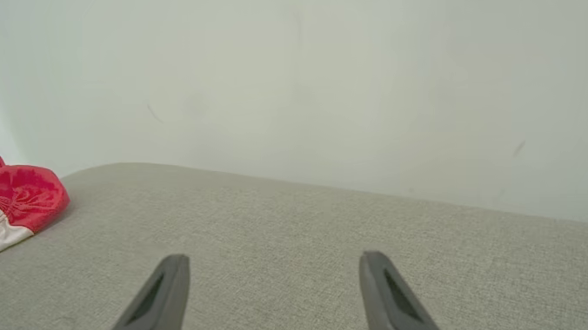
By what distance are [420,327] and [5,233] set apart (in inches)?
16.52

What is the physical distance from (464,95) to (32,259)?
47.0 centimetres

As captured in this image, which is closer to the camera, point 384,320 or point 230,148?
point 384,320

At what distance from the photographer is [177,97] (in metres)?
0.73

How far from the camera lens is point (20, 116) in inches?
39.92

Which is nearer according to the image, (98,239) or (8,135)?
(98,239)

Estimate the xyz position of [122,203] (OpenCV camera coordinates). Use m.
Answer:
(-0.178, 0.039, 0.436)

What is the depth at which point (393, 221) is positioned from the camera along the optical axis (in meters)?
0.34

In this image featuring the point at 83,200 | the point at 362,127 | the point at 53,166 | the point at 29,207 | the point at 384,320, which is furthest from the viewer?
the point at 53,166

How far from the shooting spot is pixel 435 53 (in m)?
0.50

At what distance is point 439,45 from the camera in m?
0.50

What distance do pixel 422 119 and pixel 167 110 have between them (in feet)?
1.43

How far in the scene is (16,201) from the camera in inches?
17.12

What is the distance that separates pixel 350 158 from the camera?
602mm

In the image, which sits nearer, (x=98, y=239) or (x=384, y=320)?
(x=384, y=320)

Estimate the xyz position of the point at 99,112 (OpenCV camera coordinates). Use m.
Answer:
(-0.378, -0.101, 0.851)

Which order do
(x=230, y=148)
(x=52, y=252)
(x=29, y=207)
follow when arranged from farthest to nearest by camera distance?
(x=230, y=148)
(x=29, y=207)
(x=52, y=252)

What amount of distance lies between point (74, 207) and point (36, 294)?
0.534 ft

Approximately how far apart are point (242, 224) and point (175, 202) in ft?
0.34

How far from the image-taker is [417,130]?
1.771 feet

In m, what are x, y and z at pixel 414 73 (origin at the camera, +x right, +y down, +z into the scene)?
(0.140, -0.104, 0.521)

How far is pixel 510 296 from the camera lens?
0.763 ft

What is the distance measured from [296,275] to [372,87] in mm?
340
